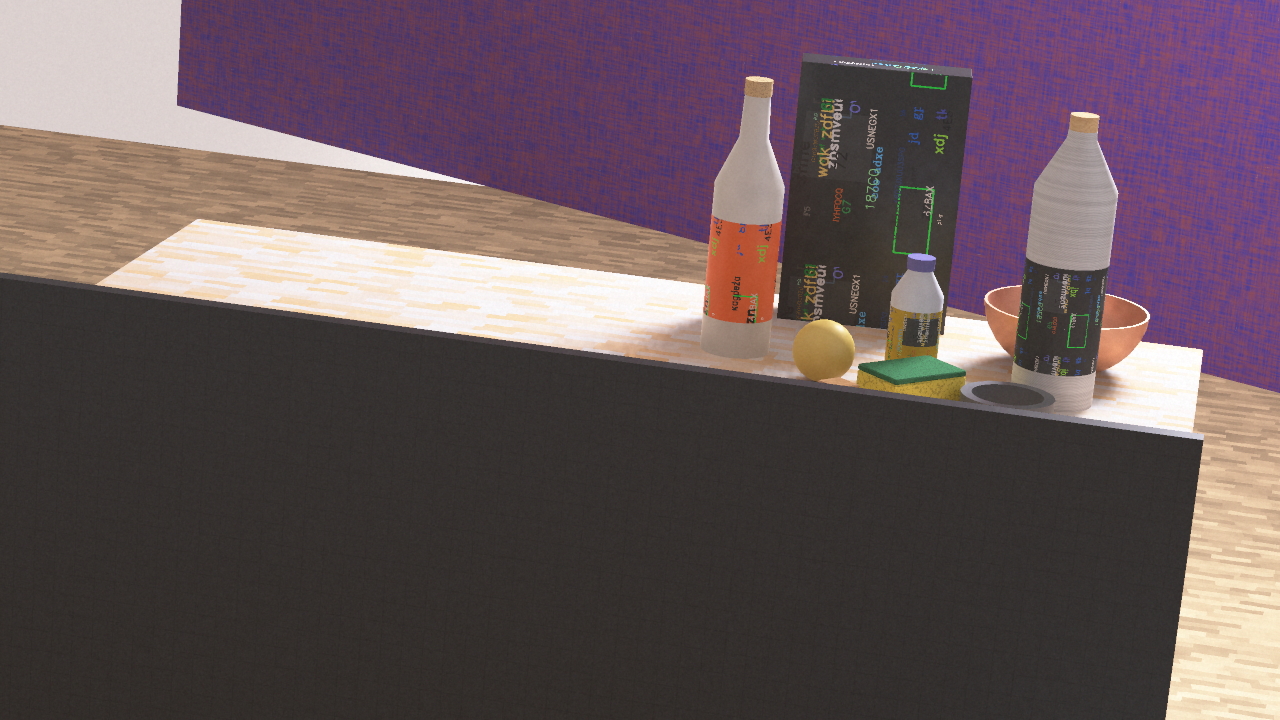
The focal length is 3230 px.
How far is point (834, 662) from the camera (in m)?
3.072
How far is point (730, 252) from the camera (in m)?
3.473
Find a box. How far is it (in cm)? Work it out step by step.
Pixel: (870, 184)
Opposite edges: (862, 326), (887, 61)
Size in the image = sqrt((887 - 862)^2 + (326 - 61)^2) = 266 px
Actual size: about 30.6 cm
Distance from the camera = focal length * actual size / size in the image = 3230 * 30.6 / 266 = 371.6 cm
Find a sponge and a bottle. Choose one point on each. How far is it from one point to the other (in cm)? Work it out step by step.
Sponge: pixel (913, 377), depth: about 334.5 cm
Bottle: pixel (1067, 270), depth: about 336.2 cm
Gap across the image: about 19.6 cm
Depth gap = 336.2 - 334.5 = 1.7 cm
Total distance = sqrt(gap across the image^2 + depth gap^2) = sqrt(19.6^2 + 1.7^2) = 19.7 cm
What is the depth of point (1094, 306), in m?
3.383
